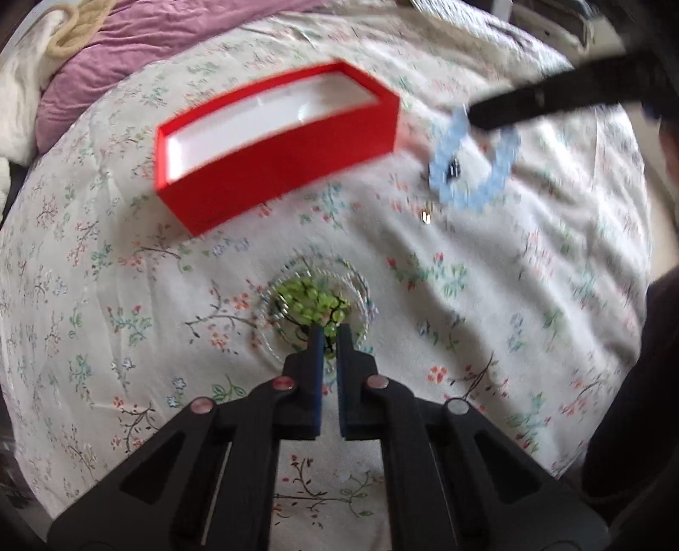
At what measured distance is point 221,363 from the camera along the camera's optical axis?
0.138m

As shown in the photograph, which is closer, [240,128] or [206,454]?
[206,454]

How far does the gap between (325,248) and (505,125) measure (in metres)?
0.125

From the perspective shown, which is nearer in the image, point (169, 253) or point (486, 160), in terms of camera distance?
point (169, 253)

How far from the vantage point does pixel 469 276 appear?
15.3 centimetres

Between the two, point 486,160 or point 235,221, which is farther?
point 486,160

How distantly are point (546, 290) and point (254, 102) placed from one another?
26.8cm

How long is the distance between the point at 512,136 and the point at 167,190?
18.9 centimetres

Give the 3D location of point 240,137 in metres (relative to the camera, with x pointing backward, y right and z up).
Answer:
(-0.163, -0.072, 0.101)

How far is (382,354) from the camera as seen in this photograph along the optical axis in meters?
0.142

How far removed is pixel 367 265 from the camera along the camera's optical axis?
162mm

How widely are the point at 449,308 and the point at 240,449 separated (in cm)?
12.9

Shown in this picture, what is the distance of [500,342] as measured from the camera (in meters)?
0.131

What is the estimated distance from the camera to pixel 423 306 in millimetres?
149

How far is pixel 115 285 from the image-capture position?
154mm

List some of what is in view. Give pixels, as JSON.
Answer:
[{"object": "green bead bracelet", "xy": [313, 303]}]

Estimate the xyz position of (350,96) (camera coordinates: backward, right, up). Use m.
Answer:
(-0.179, 0.011, 0.146)

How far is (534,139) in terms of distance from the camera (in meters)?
0.200
